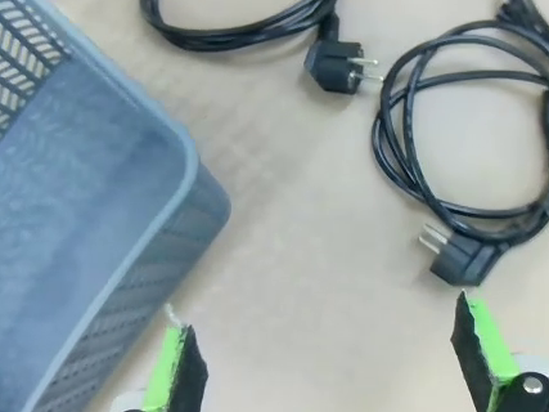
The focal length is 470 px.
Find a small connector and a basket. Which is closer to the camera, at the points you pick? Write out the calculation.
Small connector: pixel (464, 262), depth: about 28.4 cm
Basket: pixel (72, 206), depth: about 31.5 cm
Compare the depths: 28.4 < 31.5
Answer: small connector
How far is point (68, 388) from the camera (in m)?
0.229
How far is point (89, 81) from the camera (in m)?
0.328
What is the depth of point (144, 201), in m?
0.316
